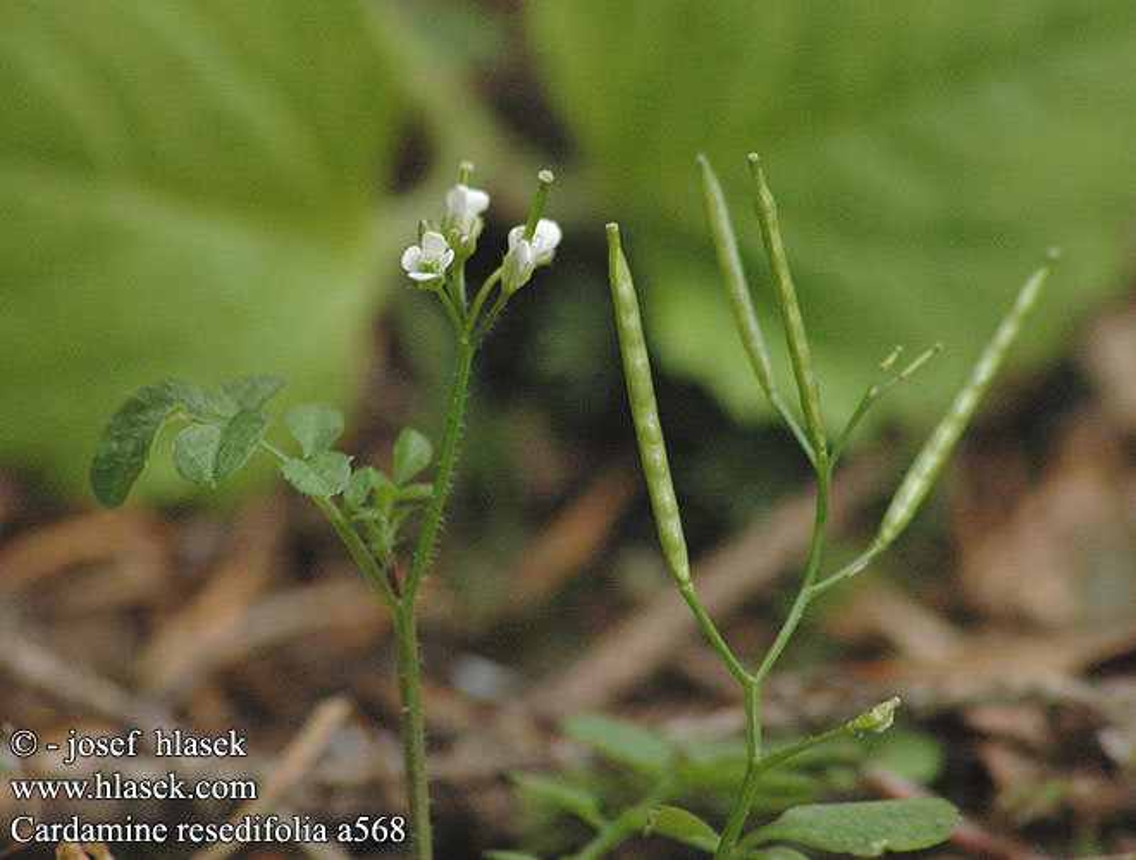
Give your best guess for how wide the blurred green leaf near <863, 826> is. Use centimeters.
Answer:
0.3 centimeters
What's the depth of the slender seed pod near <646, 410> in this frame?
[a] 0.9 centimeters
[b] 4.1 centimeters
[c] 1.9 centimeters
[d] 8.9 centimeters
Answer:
[d]
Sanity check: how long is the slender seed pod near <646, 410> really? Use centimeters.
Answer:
2.0 centimeters
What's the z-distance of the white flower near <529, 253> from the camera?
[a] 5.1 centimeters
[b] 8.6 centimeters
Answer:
[b]
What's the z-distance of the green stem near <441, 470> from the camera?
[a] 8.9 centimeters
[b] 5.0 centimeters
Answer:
[a]
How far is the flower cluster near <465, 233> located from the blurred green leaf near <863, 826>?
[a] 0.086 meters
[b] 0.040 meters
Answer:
[b]
